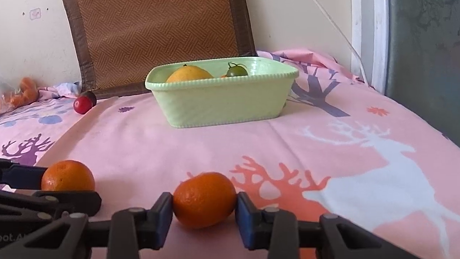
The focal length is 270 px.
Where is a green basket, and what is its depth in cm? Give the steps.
Pixel: (257, 96)
Opposite edges: (155, 97), (291, 84)
Span in pixels = √((291 − 155)² + (97 − 84)²) = 137 px
Physical span ≈ 14.5 cm
Distance = focal length × physical span / span in pixels = 270 × 14.5 / 137 = 28.6 cm
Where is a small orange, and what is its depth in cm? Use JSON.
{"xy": [65, 176], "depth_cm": 16.7}
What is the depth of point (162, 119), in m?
0.322
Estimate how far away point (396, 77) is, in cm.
42.5
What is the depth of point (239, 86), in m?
0.264
